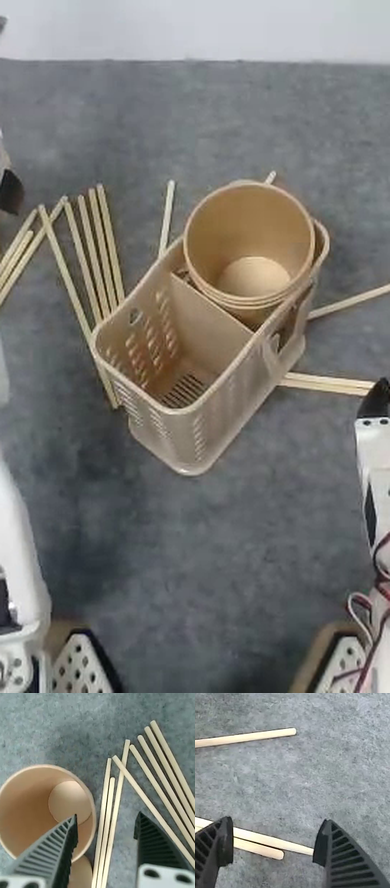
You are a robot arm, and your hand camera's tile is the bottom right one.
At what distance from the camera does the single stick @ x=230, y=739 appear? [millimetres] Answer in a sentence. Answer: The depth of the single stick @ x=230, y=739 is 221 mm.
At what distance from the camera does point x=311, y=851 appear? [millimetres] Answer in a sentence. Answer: The depth of point x=311, y=851 is 192 mm.
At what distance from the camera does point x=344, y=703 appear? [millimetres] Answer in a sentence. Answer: The depth of point x=344, y=703 is 265 mm.
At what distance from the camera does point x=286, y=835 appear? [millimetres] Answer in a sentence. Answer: The depth of point x=286, y=835 is 195 mm.
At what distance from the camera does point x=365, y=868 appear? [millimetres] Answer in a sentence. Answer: The depth of point x=365, y=868 is 108 mm.
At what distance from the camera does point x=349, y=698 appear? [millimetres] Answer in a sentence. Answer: The depth of point x=349, y=698 is 269 mm.
